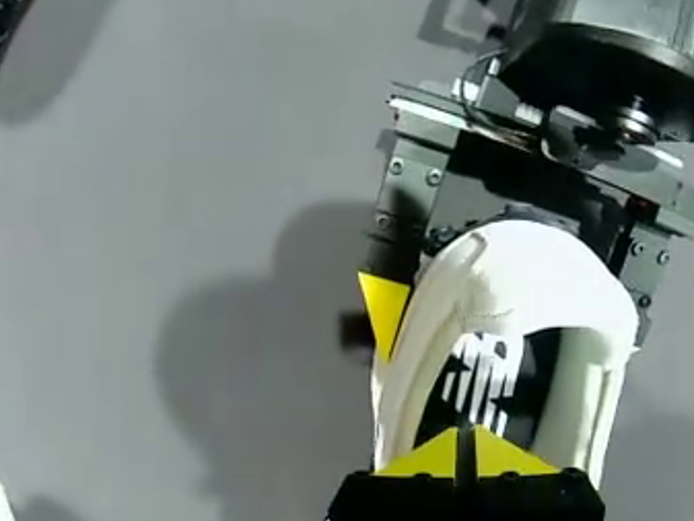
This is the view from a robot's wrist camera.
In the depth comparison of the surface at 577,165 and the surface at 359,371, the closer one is the surface at 577,165.
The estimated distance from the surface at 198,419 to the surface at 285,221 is 4.7 inches.
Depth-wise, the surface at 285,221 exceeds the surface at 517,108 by 3.0 inches.
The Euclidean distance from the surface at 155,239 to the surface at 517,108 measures 7.7 inches.
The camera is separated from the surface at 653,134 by 3.6 inches.
